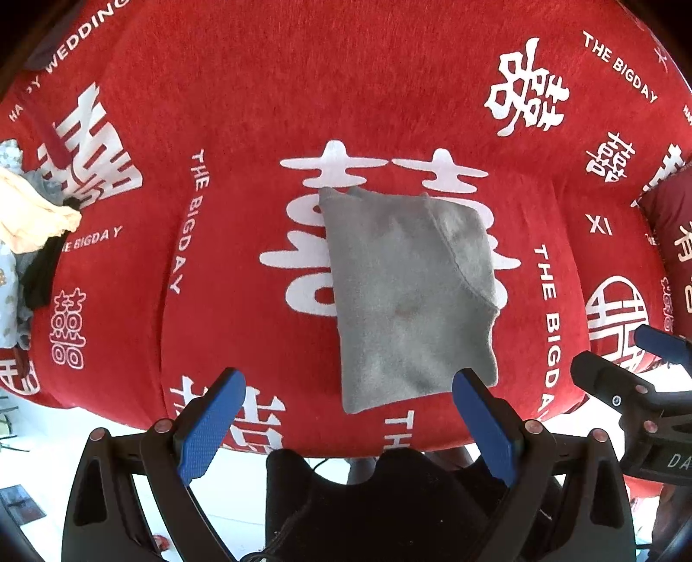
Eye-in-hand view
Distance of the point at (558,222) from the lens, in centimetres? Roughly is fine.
That's 41 centimetres.

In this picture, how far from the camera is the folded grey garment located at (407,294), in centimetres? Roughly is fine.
Close to 30 centimetres.

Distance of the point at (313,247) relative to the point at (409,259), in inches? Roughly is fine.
They're about 5 inches apart.

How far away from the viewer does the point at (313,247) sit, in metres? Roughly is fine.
It's 0.37 metres away.

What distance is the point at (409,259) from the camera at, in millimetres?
Somewhere near 306 millimetres.

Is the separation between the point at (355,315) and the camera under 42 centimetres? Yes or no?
Yes.

